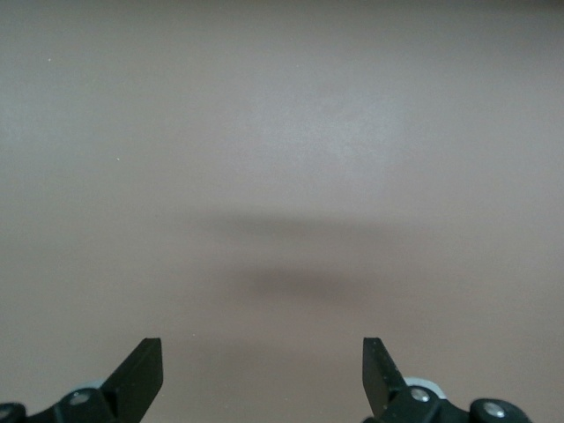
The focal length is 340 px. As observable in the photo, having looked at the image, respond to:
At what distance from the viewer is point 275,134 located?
46.7cm

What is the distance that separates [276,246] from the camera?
48.7cm

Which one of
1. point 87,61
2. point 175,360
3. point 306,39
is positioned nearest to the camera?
point 306,39

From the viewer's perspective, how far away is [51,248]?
20.61 inches

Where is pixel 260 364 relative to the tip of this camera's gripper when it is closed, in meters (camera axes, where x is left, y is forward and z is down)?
(0.026, 0.349, 0.162)

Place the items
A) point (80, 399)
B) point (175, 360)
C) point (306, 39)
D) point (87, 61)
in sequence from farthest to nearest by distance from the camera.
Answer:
1. point (175, 360)
2. point (87, 61)
3. point (306, 39)
4. point (80, 399)

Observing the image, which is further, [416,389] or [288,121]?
[288,121]

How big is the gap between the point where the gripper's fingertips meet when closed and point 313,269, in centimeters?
32.6

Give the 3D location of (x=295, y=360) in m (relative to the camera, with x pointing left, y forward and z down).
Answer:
(-0.016, 0.507, 0.217)

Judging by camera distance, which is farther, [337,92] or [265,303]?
[265,303]

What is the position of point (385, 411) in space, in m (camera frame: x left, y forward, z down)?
(-0.029, 0.098, 0.057)

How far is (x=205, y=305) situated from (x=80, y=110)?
33.7cm

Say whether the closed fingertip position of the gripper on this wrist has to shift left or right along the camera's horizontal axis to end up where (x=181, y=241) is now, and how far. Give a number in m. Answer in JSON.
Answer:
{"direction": "left", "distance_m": 0.142}

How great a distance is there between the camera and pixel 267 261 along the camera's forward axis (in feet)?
1.61

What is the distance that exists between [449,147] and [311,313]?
29.6 centimetres

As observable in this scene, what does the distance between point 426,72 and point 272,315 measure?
392mm

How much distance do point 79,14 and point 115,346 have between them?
49.2cm

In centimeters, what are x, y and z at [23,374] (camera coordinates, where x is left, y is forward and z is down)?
(43.0, 55.7, 26.1)

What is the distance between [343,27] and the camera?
0.44m

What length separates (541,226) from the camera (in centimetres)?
44.8

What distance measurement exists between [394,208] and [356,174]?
0.229ft

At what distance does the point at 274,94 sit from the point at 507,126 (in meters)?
0.30

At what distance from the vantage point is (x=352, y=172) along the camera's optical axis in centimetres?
46.4

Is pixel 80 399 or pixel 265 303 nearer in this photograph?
pixel 80 399

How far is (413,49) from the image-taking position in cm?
43.6

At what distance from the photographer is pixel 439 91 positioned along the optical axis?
0.44 meters

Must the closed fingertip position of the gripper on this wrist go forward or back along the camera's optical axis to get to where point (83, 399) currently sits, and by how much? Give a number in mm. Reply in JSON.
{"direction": "back", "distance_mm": 62}
